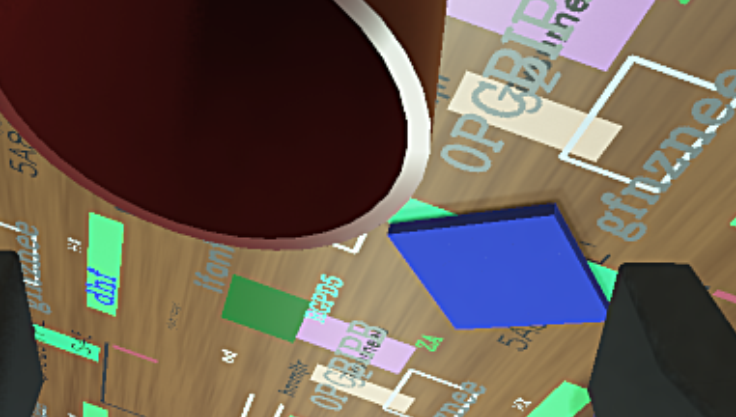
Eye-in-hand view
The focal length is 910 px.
### What depth does the camera see the tile located at (503, 267) at? [cm] Number only.
30.7

### What depth does the camera see the spot at (319, 186) at? [cm] Number only.
14.7

### What depth does the camera see the cup located at (219, 29) at? [cm] Number only.
16.7

### What depth does the camera see the spot at (702, 302) at? [cm] Number only.
10.6

### What depth does the camera see the spot at (315, 120) at? [cm] Number only.
15.7

### What depth does the camera see the spot at (491, 10) at? [cm] Number only.
22.9

### What is the depth value of the spot at (288, 358)? [cm] Number only.
40.7

### I need to know if the spot at (655, 60) is closer than 10 centimeters to the camera. Return a boolean.
false

